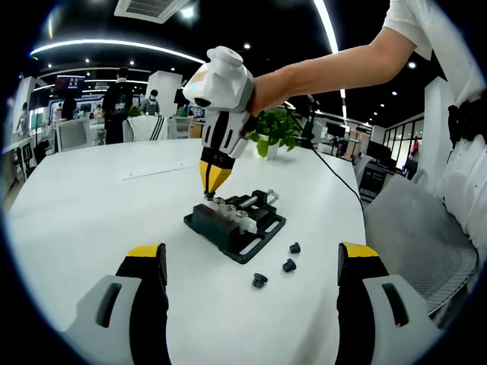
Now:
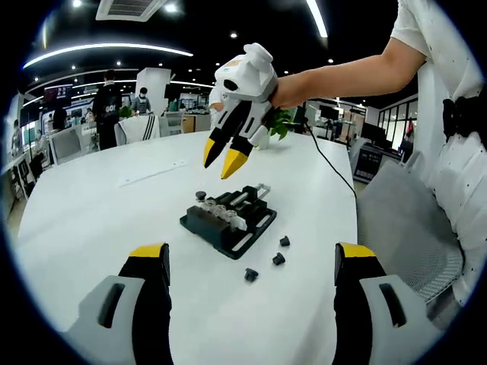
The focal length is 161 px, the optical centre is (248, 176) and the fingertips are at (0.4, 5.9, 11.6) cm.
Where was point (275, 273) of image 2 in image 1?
[285, 279]
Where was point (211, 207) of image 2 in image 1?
[220, 206]
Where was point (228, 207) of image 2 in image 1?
[238, 208]
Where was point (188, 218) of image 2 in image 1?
[193, 217]
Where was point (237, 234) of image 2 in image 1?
[246, 237]
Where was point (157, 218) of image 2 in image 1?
[160, 215]
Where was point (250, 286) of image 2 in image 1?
[257, 292]
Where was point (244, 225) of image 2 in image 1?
[254, 228]
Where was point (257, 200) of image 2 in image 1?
[267, 205]
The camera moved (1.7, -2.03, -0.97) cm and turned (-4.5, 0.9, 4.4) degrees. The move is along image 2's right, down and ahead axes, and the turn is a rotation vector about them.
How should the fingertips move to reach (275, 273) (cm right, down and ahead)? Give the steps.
In image 1: (285, 279)
Lens distortion: too large to triangulate
Estimated depth ~ 19.9 cm
Right of the camera ~ 3.9 cm
Down from the camera ~ 14.0 cm
Offset = (right, down, depth) - fingertips = (3.9, 14.0, 19.9) - (0.4, 5.9, 11.6) = (3.5, 8.1, 8.3) cm
If I closed now, would that point be between the fingertips? no
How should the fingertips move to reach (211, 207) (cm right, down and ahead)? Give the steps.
In image 1: (220, 206)
Lens distortion: small
Without the rotation = (220, 206) rotated by (4.5, -0.9, -4.4) degrees = (220, 195)
Parallax in y = 195 - 207 = -12 px
Pixels from centre = 195 - 176 = 19 px
Depth = (focal length * move down - pixels from centre * move ahead) / parallax = (161 * (-2.03) - 19 * (-0.97)) / (-12) = (-326.83 - (-18.43)) / (-12) = -308.4 / (-12) = 25.7 cm
Right of the camera ~ -6.1 cm
Down from the camera ~ 5.1 cm
Offset = (right, down, depth) - fingertips = (-6.1, 5.1, 25.7) - (0.4, 5.9, 11.6) = (-6.5, -0.8, 14.1) cm
If I closed now, would that point be between the fingertips? no
